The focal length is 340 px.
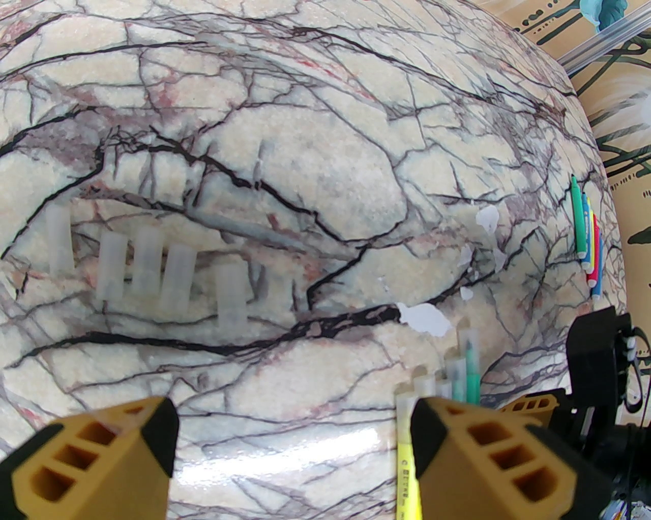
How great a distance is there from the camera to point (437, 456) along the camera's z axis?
0.232ft

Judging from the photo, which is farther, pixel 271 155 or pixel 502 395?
pixel 502 395

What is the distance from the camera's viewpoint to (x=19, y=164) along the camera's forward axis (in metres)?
0.15

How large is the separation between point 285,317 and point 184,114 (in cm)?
13.8

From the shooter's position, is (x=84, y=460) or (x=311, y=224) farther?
(x=311, y=224)

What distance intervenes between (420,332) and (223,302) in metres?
0.13

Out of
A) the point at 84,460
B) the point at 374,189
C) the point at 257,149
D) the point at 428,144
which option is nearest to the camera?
the point at 84,460

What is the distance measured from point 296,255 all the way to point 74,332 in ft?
0.45

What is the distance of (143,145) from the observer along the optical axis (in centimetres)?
18.1

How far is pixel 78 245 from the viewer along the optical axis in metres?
0.16

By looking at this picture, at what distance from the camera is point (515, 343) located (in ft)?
0.82

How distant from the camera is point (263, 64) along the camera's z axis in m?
0.22

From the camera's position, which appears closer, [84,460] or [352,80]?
[84,460]

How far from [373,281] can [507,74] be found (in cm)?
37.2

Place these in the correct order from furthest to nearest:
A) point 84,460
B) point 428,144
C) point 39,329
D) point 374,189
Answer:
point 428,144 → point 374,189 → point 39,329 → point 84,460

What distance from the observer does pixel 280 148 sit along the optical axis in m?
0.21

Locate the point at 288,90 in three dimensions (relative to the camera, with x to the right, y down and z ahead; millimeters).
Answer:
(-5, -111, 218)

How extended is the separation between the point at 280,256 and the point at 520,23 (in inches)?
26.64

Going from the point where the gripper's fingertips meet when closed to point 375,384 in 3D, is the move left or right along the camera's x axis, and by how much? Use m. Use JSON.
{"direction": "right", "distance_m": 0.056}

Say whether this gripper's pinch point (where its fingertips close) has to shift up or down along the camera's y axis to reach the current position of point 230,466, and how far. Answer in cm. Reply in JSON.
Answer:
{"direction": "down", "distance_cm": 8.0}

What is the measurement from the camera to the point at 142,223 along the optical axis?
0.571ft

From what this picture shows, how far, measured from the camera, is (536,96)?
1.178 ft

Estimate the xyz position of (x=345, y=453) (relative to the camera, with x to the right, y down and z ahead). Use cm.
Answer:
(3.1, 13.0, 18.5)

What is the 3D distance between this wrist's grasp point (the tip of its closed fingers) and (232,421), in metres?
0.10

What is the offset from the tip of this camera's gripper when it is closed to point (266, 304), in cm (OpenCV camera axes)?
(-1.1, -1.5, 9.6)

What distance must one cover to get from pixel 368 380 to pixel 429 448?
0.414 feet

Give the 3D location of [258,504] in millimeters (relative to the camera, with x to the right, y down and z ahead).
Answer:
(-23, 157, 162)
